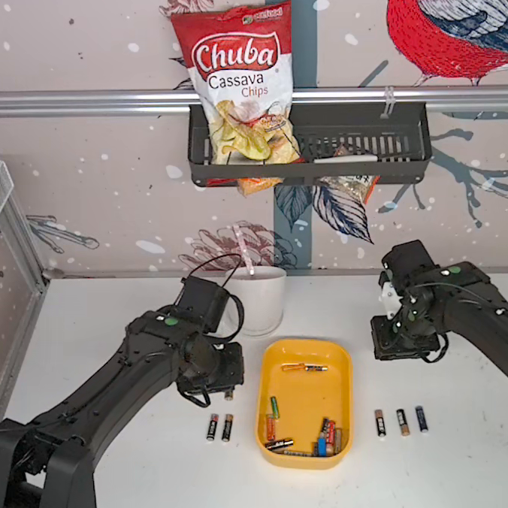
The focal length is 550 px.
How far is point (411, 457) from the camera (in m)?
0.952
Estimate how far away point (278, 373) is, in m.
1.065
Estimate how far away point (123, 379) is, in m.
0.564
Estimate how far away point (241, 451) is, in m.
0.962
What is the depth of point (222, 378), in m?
0.806
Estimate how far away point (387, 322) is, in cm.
86.0
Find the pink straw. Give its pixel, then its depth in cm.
(246, 259), 109.9 cm
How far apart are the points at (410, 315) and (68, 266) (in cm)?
83.4
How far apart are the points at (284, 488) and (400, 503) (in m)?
0.192
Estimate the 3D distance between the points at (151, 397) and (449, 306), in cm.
37.7
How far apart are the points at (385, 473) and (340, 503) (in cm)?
9.6
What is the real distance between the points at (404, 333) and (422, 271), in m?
0.100
